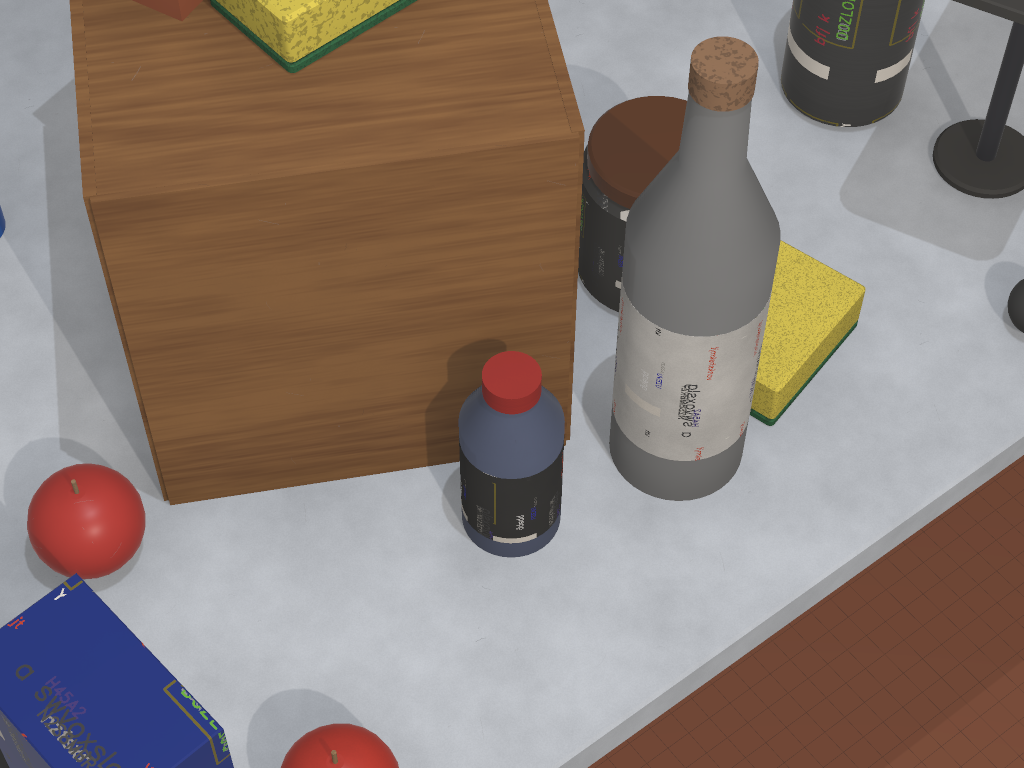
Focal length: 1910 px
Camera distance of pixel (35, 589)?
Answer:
Approximately 1028 mm.
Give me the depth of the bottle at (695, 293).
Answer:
Depth: 915 mm.
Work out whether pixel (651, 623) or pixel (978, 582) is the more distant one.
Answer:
Pixel (978, 582) is the more distant one.
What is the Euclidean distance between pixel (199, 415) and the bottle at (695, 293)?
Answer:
Estimated: 272 mm.
